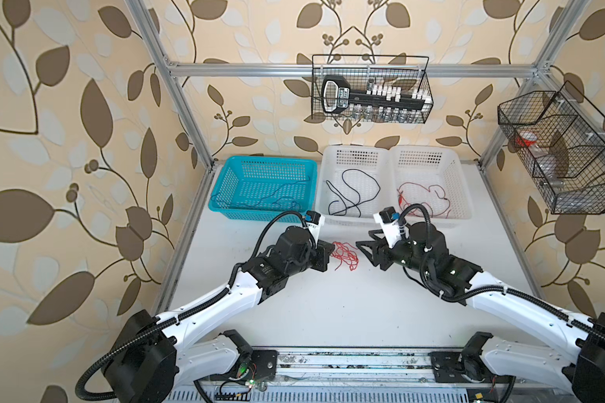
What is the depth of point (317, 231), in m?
0.73
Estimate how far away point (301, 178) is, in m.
1.15
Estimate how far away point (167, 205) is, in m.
0.97
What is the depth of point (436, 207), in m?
1.07
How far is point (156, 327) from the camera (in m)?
0.42
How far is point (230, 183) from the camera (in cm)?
109.3
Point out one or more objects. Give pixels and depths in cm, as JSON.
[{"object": "blue cable", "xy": [279, 198], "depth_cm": 109.8}, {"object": "red capped container", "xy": [527, 138], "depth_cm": 81.8}, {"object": "teal plastic basket", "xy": [263, 189], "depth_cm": 113.7}]
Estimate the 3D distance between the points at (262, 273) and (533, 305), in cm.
48.8
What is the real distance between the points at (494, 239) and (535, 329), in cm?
56.9
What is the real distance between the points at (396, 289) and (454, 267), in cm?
32.5
